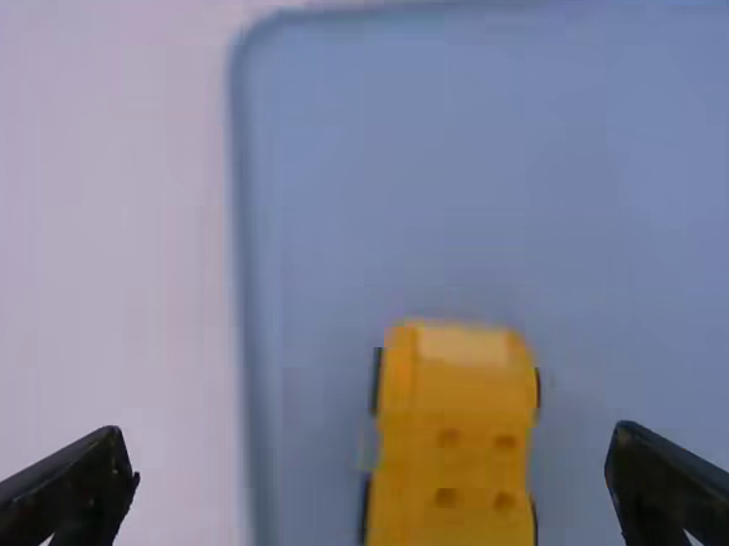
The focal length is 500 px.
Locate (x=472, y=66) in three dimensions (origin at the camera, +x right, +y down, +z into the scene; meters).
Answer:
(0.056, -0.107, 0.254)

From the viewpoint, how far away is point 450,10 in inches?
10.34

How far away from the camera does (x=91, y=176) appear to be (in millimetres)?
243

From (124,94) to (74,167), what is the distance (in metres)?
0.046

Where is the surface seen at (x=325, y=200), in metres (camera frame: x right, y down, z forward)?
(-0.019, -0.034, 0.235)

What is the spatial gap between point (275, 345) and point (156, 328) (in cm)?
5.5

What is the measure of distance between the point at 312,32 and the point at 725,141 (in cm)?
21.4

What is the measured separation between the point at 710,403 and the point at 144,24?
334mm

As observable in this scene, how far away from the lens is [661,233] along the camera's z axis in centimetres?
22.7

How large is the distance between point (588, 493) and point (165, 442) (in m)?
0.178

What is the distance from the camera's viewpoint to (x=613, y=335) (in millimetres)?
216

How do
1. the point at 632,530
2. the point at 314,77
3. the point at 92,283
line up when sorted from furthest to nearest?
the point at 314,77, the point at 92,283, the point at 632,530

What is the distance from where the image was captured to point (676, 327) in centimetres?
21.6

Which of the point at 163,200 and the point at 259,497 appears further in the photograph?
the point at 163,200

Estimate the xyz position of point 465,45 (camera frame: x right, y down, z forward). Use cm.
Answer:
(5.3, -11.9, 25.7)

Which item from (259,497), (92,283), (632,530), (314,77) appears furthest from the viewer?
(314,77)

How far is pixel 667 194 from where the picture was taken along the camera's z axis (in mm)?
232

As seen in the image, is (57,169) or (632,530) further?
(57,169)

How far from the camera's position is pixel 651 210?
23.0cm

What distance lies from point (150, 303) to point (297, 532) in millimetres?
119

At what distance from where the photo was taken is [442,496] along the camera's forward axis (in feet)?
0.492

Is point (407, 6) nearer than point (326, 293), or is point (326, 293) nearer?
point (326, 293)

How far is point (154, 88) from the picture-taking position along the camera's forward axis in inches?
10.07
